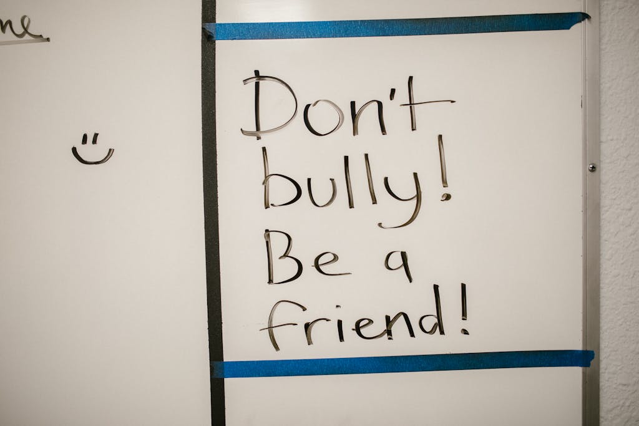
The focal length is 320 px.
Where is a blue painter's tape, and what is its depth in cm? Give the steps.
Pixel: (402, 363)
Opposite edges: (214, 370), (594, 353)
Apparent size = √((594 - 214)² + (370 - 353)²) = 380 px
Real size ≈ 53.0 cm
Distance = focal length × real size / apparent size = 320 × 53.0 / 380 = 44.6 cm
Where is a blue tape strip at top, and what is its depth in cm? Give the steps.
Pixel: (395, 28)
Opposite edges: (209, 34), (586, 15)
Apparent size = √((586 - 209)² + (34 - 15)²) = 377 px
Real size ≈ 51.0 cm
Distance = focal length × real size / apparent size = 320 × 51.0 / 377 = 43.3 cm
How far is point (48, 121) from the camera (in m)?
0.44
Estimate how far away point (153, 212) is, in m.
0.44
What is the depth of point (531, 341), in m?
0.45
